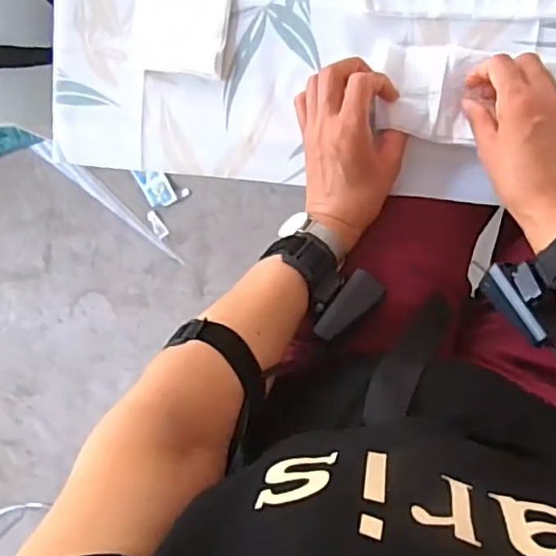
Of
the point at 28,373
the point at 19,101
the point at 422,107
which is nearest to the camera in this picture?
the point at 422,107

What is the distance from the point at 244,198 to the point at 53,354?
1.588 ft

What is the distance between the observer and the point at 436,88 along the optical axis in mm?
512

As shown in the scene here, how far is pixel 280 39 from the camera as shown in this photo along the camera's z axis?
21.60 inches

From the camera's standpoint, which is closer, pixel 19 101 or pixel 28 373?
pixel 19 101

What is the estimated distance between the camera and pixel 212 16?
0.554m

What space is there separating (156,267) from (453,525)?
959 millimetres

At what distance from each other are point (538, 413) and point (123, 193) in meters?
0.909

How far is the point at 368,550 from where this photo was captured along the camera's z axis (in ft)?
0.810

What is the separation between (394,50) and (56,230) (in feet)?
2.817

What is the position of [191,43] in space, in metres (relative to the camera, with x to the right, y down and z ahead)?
(-0.075, -0.213, 0.562)

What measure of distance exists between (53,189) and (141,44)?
0.667m

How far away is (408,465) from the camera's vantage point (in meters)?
0.312

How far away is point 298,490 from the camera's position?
11.27 inches

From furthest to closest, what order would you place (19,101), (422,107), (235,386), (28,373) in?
(28,373)
(19,101)
(422,107)
(235,386)

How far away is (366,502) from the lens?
10.67 inches

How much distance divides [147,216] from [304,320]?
737 mm

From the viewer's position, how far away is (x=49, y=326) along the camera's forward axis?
48.27 inches

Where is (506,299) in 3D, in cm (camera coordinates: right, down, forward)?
(17.2, 1.6, 44.0)

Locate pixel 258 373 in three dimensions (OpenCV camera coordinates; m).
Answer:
(-0.011, 0.068, 0.443)

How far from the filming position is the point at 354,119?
479 millimetres

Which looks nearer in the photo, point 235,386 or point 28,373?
point 235,386

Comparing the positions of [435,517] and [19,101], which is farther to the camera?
[19,101]
